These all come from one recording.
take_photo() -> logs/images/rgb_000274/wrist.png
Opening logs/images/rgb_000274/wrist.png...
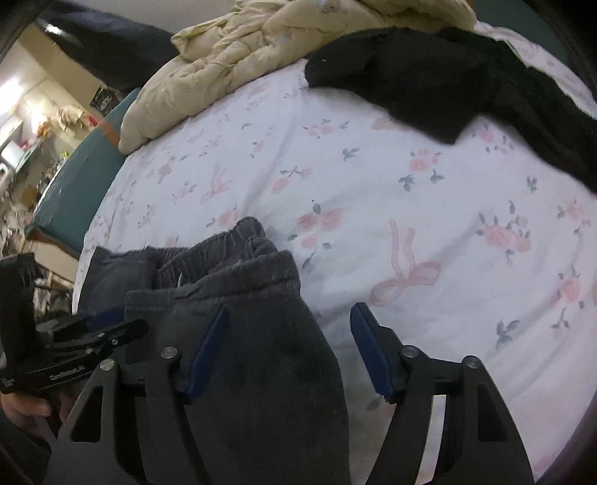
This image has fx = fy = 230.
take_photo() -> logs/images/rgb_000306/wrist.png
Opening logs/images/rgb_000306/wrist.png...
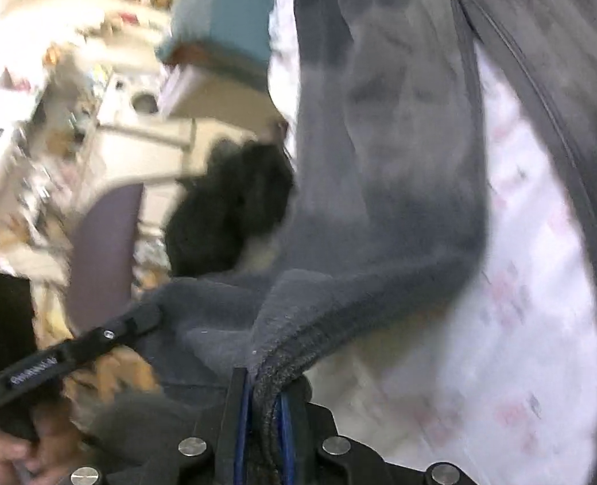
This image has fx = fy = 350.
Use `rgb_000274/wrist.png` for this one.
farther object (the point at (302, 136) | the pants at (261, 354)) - The point at (302, 136).
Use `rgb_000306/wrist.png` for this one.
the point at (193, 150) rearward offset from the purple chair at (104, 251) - 2067 millimeters.
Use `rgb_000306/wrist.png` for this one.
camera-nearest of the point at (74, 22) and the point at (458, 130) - The point at (458, 130).
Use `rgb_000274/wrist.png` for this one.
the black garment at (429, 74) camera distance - 160 millimeters.
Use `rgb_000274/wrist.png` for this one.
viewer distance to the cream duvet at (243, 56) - 445 millimeters.
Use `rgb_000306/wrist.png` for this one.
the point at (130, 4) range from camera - 2532 millimeters.
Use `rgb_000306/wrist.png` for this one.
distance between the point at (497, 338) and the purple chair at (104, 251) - 801 millimeters.
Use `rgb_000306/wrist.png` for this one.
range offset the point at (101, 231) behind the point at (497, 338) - 562 millimeters.
